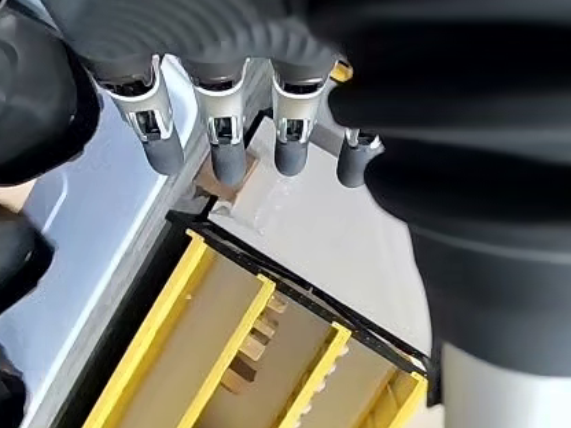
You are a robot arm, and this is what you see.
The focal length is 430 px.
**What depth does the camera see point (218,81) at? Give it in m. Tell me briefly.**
In camera coordinates, point (218,81) has a depth of 0.152 meters.

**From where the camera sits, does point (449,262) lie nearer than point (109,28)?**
Yes.

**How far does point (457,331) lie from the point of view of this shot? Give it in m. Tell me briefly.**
Along the camera's viewing axis, point (457,331) is 0.080 meters out.

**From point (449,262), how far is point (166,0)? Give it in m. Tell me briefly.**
Going straight from point (449,262) to point (166,0) covers 0.070 meters.

